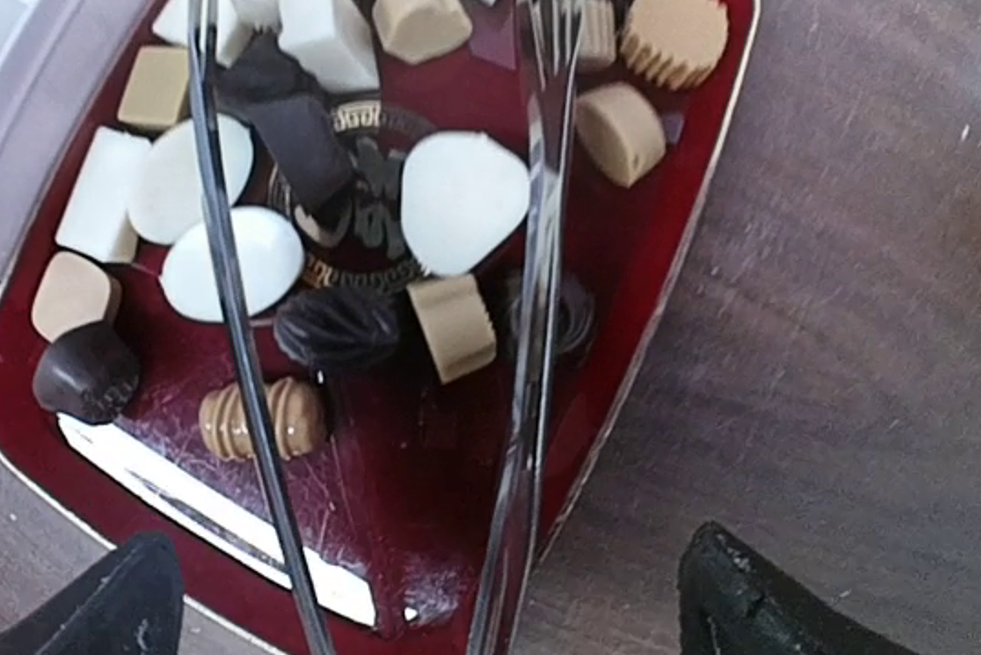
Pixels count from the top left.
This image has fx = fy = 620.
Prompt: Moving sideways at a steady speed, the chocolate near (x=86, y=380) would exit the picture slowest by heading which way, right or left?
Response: Right

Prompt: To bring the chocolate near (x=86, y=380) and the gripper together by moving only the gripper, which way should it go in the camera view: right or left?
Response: Left

